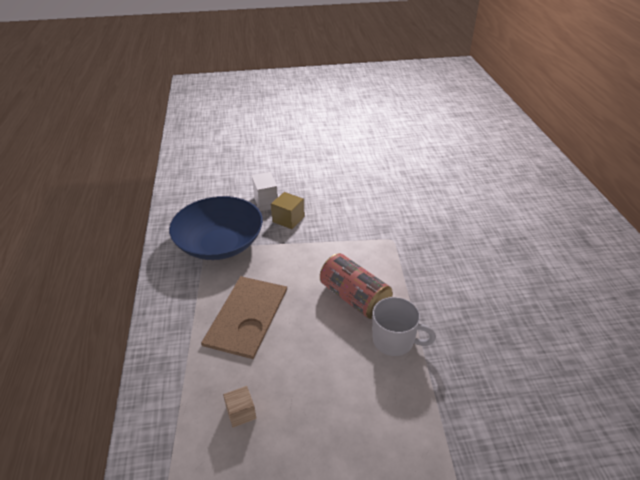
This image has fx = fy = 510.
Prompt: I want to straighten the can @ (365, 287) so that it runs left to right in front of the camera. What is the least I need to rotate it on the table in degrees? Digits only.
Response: 46

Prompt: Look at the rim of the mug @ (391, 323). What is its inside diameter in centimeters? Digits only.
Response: 7.1

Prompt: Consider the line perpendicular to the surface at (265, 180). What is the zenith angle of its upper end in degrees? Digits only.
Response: 0

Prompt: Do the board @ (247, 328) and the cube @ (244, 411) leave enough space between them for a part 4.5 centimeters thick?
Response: yes

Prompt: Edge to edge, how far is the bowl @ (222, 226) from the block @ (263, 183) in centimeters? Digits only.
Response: 3.5

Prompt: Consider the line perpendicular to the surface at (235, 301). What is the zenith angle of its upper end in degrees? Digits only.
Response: 0

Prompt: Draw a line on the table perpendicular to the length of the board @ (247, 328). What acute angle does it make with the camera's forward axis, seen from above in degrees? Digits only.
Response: 73

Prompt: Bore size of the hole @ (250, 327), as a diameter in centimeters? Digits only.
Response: 4.2

